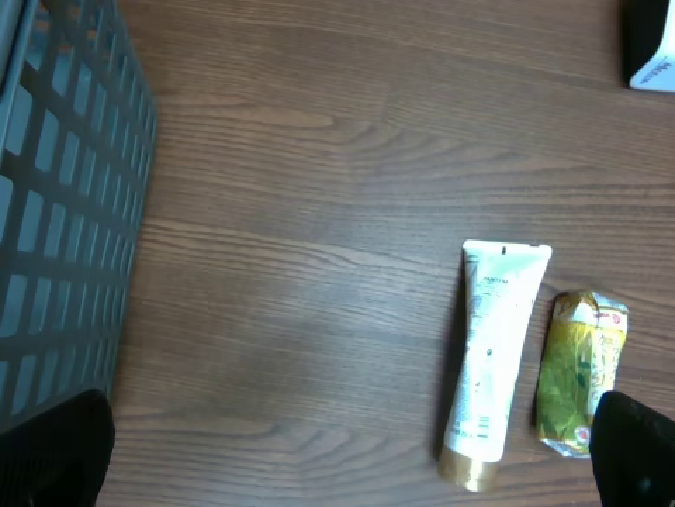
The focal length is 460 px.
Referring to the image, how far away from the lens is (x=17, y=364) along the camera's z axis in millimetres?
199

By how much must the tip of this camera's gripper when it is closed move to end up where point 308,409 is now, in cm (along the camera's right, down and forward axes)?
(-2.6, 10.3, 30.7)

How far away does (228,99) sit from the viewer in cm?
42.7

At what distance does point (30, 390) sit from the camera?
0.216 metres

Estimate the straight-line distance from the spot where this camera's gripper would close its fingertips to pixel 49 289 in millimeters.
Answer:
189

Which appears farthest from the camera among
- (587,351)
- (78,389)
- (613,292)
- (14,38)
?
(613,292)

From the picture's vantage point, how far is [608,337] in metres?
0.384

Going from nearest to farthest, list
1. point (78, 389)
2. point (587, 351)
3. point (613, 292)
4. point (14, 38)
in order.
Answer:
point (14, 38) → point (78, 389) → point (587, 351) → point (613, 292)

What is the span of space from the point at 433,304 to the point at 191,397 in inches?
9.05

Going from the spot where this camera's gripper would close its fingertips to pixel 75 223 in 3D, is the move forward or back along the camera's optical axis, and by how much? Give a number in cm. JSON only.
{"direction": "forward", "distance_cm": 14.7}

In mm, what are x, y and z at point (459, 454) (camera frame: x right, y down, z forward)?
(99, 163, 367)

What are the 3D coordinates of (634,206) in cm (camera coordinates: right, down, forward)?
(30.1, -4.8, 45.4)

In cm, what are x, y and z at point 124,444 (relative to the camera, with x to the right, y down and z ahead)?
(-18.0, 16.1, 38.5)

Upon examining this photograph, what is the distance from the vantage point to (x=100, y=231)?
28.5cm

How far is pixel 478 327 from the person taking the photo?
1.261 feet

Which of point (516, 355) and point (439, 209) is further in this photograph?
point (439, 209)

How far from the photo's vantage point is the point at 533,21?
1.533ft

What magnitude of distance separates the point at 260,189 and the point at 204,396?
18.9 cm

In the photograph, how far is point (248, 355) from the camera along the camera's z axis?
0.403 meters

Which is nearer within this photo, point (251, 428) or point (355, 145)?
point (251, 428)

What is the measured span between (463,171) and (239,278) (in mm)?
235

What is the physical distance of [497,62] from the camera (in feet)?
1.503

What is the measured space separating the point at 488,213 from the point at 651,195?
177 mm

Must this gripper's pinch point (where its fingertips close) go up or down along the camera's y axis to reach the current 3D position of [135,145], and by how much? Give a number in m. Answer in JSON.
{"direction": "up", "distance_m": 0.112}

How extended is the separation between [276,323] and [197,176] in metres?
0.150

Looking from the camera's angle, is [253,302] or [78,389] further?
[253,302]

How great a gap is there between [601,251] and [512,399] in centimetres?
17.1
